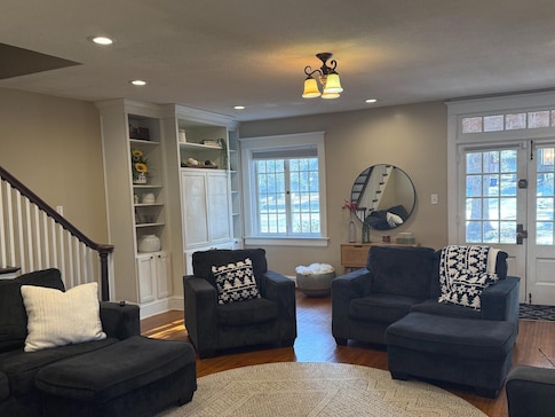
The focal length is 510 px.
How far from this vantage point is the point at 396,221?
6.40 m

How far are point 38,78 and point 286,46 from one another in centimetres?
230

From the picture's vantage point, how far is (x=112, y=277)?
4768mm

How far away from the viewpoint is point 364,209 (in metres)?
6.62

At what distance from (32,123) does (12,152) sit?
1.21ft

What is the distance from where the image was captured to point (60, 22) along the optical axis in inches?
118

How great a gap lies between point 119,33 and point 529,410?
2.99 meters

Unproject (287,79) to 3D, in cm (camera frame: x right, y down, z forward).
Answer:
(9, -114, 464)

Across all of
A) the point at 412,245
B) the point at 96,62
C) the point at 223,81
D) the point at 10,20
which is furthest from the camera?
the point at 412,245

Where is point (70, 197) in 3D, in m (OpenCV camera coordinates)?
(-2.16, -0.11, 5.46)

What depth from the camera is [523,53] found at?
12.8 feet

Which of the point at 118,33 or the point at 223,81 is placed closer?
the point at 118,33

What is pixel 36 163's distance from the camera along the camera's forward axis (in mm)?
5162

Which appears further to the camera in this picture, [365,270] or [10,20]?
[365,270]

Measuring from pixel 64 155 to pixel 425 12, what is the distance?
13.0 feet

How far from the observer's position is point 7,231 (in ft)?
13.5

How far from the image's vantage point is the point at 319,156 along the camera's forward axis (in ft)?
22.6

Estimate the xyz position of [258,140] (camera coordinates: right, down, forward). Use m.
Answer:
(-0.27, -0.95, 7.31)

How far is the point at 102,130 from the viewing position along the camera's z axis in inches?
226

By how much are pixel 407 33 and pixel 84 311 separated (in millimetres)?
2804

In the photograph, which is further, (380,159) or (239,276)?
(380,159)

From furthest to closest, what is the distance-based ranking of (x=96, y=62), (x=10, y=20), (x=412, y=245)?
1. (x=412, y=245)
2. (x=96, y=62)
3. (x=10, y=20)

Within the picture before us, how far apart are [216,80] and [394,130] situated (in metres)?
2.62
